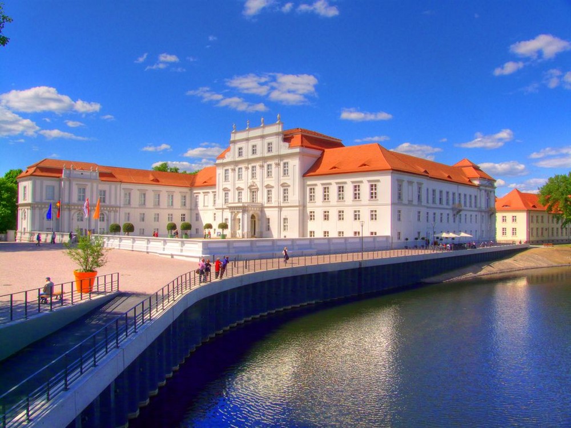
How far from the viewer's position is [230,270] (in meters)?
32.2

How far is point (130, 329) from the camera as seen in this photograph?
52.5 ft

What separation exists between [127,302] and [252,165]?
5016 centimetres

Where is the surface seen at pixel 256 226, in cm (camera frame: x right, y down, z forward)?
(-394, 168, 6756)

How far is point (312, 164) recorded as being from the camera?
66312mm

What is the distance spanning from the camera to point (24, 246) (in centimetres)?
4841

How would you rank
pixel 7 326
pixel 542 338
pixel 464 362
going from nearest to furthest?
pixel 7 326 → pixel 464 362 → pixel 542 338

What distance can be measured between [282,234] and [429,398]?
47658mm

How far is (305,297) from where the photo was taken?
37.0m

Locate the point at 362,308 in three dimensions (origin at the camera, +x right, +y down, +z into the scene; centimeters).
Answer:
(571, 698, 3647)

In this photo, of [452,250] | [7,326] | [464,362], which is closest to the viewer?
[7,326]

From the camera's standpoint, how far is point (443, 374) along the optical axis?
2073 centimetres

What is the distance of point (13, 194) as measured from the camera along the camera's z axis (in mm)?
77688

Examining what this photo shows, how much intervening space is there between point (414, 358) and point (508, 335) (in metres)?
7.68

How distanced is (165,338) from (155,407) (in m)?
3.02

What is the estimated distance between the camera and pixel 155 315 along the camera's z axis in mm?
18141

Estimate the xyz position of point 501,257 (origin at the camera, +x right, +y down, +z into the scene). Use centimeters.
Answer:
(3062, 619, 7000)

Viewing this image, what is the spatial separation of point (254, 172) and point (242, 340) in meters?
45.1

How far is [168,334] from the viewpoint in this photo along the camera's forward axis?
1981 cm

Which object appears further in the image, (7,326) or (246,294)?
(246,294)

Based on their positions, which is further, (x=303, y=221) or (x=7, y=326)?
(x=303, y=221)

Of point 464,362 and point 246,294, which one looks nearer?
point 464,362

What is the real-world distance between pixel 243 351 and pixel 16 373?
503 inches
